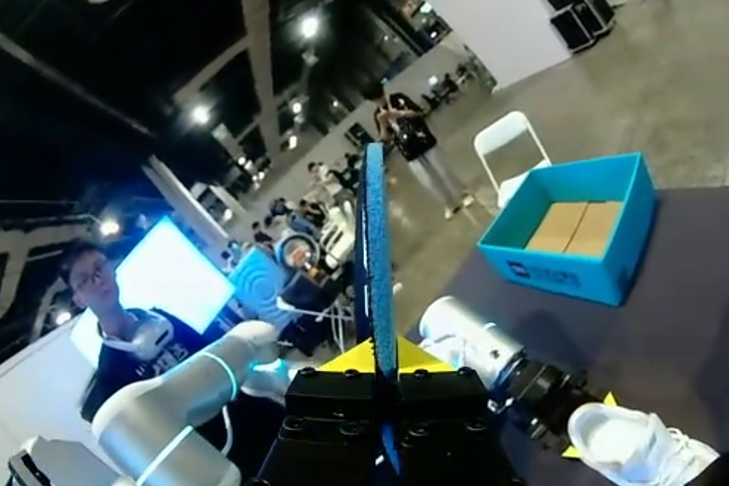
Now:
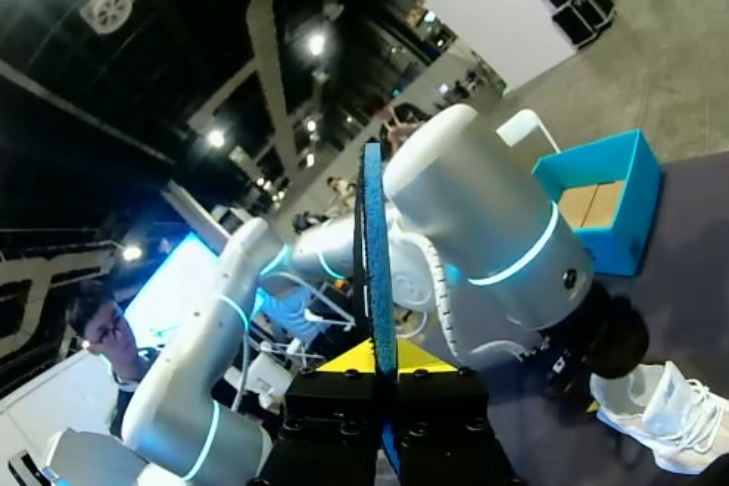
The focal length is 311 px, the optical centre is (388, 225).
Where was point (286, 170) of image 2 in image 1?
[268, 150]
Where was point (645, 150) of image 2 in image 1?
[644, 176]
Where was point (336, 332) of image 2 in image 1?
[308, 321]
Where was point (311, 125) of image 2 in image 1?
[296, 107]
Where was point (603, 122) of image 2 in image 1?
[593, 131]
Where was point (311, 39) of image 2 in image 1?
[304, 20]
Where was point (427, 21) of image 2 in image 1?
[423, 12]
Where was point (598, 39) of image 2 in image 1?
[595, 46]
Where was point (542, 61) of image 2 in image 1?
[536, 62]
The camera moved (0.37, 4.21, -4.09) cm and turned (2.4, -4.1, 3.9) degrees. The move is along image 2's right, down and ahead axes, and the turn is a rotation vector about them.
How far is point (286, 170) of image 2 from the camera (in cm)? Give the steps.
Same point in image 1: (268, 150)
Lens distortion: too large to triangulate
Estimated depth ~ 729.4 cm
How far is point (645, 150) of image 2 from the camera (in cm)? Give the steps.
Same point in image 1: (644, 176)
Lens distortion: too large to triangulate
Estimated depth ~ 50.1 cm
